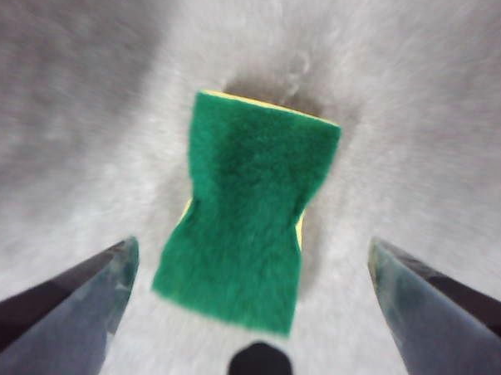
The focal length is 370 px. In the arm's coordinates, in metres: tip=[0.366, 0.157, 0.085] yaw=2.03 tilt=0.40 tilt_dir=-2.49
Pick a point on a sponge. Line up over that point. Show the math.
Sponge: at (261, 155)
Where the gripper would land: (259, 234)
Gap right in the picture ≈ 0.000 m
Gap up in the picture ≈ 0.034 m
Picture right, in the arm's axes = (cos(yaw), sin(yaw)) = (cos(2.03), sin(2.03)) = (-0.443, 0.896)
Picture up, in the arm's axes = (-sin(yaw), cos(yaw)) = (-0.896, -0.443)
Move = gap right * picture right + gap up * picture up = 0.000 * (-0.443, 0.896) + 0.034 * (-0.896, -0.443) = (-0.030, -0.015) m
Target = tip + move = (0.366, 0.157) + (-0.030, -0.015) = (0.336, 0.142) m
Length of the move = sqrt((-0.030)^2 + (-0.015)^2) = 0.034 m
Lined up before moving (within 0.02 m)? 0.034 >= 0.02, so no
